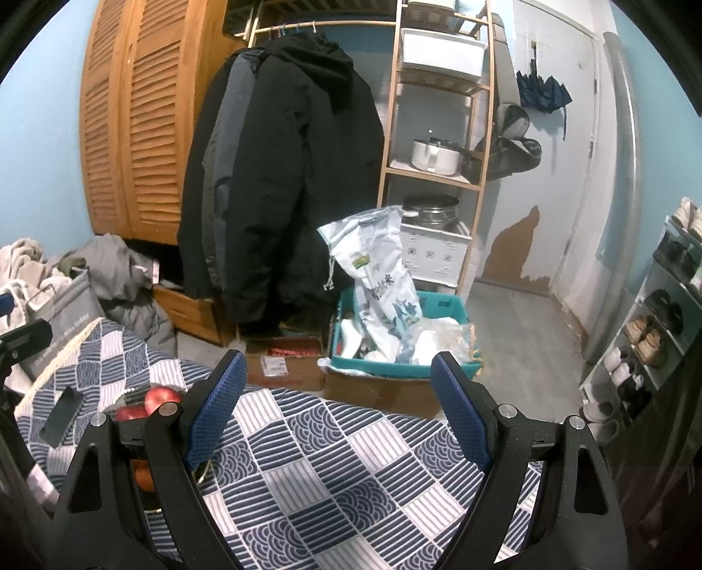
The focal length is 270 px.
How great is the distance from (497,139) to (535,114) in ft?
2.934

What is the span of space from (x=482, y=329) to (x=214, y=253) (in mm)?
1226

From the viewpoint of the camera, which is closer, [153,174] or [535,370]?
[153,174]

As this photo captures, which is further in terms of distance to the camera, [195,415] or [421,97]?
[421,97]

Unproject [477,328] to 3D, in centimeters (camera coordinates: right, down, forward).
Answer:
(69.0, 22.5, 121.8)

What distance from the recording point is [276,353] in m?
0.868

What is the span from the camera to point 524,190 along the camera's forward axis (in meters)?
1.238

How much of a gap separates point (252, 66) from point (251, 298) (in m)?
0.595

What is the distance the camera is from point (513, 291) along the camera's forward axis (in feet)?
5.043

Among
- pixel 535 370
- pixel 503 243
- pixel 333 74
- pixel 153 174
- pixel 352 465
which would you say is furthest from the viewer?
pixel 503 243

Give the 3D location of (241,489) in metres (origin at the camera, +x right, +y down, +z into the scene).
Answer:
(-0.135, 0.282, 0.273)

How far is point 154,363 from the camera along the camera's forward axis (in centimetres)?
43.8

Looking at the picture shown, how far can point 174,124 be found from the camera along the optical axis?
1.835 ft

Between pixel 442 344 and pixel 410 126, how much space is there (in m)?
0.763

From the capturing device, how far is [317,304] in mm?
714

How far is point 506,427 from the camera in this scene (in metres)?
0.062

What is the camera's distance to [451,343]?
0.582 metres
